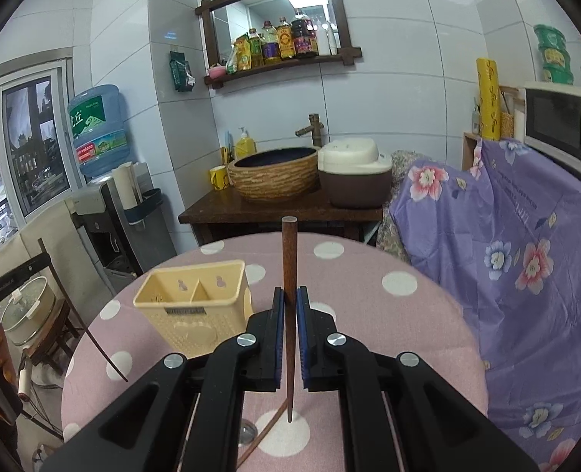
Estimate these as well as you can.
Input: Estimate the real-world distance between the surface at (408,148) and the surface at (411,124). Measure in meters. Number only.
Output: 0.120
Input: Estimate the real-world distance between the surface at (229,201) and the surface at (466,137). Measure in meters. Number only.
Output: 1.158
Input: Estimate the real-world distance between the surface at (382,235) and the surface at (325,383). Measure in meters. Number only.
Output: 0.723
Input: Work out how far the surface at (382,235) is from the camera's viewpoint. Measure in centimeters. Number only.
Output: 72.6
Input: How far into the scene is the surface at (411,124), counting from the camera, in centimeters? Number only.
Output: 91.6
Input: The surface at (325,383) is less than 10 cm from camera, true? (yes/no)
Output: yes
